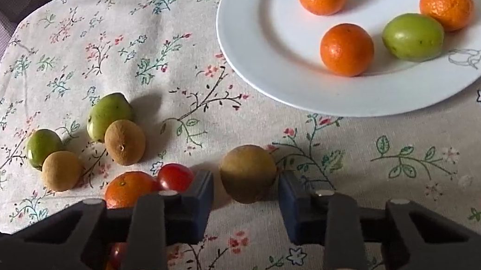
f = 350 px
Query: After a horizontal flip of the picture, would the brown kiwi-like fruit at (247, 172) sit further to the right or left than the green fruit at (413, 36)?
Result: Right
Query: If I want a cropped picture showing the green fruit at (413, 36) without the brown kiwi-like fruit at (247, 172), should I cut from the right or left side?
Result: Left
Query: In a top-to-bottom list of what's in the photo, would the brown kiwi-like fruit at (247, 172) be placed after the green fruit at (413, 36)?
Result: Yes
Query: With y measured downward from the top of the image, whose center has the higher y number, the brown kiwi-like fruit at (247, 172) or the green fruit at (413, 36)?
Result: The brown kiwi-like fruit
